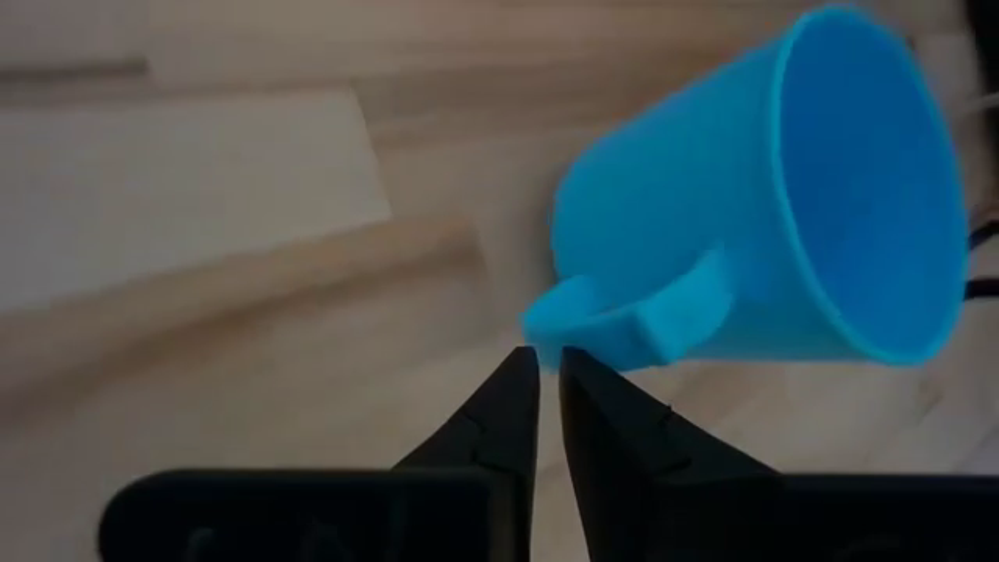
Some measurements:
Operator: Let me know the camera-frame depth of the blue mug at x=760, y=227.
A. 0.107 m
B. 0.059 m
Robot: A. 0.107 m
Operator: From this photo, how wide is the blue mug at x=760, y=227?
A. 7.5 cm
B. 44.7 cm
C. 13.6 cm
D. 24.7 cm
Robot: A. 7.5 cm
